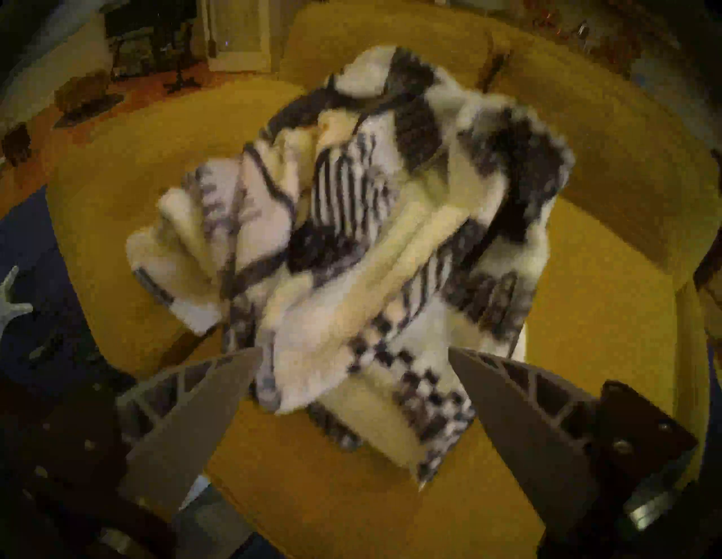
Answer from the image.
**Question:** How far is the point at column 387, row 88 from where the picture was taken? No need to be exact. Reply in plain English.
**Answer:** Somewhere near 11 inches.

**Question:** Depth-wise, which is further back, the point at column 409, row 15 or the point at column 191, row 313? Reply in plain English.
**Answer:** The point at column 409, row 15 is more distant.

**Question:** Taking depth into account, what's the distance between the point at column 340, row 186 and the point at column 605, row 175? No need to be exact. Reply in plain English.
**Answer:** About 22 inches, straight-line.

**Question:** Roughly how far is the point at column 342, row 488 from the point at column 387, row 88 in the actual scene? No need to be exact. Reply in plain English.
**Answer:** It's about 15 inches.

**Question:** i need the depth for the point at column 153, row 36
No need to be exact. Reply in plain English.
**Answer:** It's about 101 inches away.

